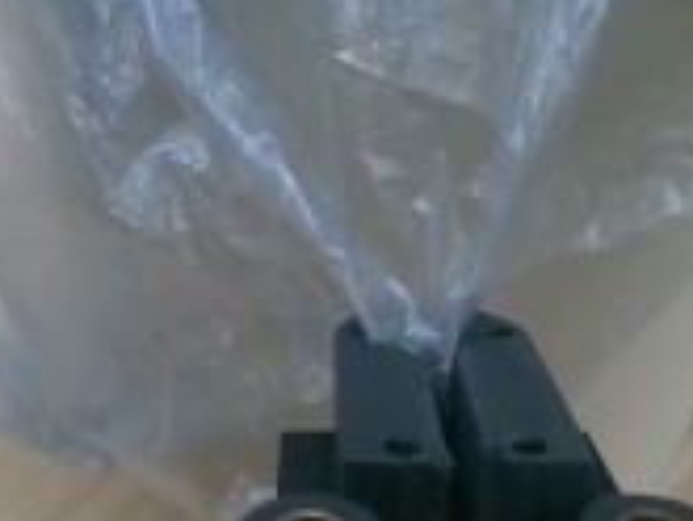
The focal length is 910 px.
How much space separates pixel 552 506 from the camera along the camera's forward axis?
3.02 inches

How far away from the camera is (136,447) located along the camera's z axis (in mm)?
158

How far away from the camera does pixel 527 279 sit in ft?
0.370

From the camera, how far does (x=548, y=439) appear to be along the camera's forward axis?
8.0 centimetres

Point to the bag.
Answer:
(279, 98)

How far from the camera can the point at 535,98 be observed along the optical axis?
0.100 meters

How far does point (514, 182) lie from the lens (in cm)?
10.1

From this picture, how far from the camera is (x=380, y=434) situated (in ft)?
0.269

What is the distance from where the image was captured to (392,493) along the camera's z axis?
78 millimetres

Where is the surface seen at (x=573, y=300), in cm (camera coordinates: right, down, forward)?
(2.9, 0.5, 11.7)
